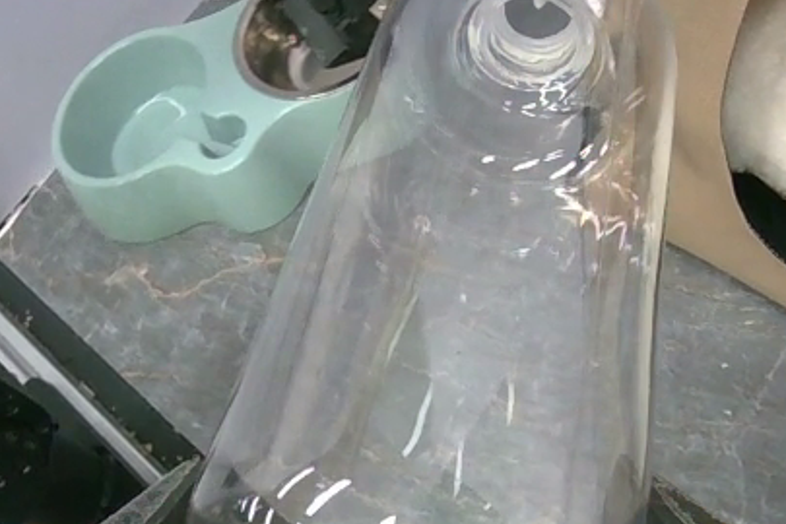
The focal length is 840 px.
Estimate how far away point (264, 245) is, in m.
0.568
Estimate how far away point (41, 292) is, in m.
0.623
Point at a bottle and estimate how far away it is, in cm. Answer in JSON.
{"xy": [464, 305], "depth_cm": 13.3}
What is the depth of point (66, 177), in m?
0.566
